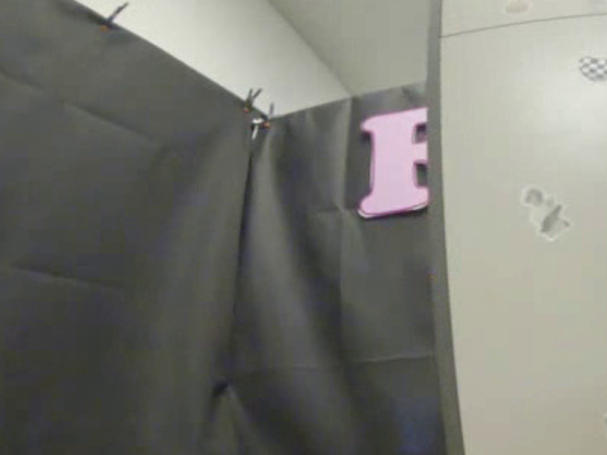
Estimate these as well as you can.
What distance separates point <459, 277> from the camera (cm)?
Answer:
About 45.0 cm
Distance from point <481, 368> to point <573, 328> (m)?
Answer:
About 0.099 m
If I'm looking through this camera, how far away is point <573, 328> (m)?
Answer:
About 0.369 m
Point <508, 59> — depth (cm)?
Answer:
About 52.0 cm
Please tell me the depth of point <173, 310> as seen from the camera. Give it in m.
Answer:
About 1.061 m
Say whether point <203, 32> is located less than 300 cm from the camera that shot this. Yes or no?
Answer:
Yes
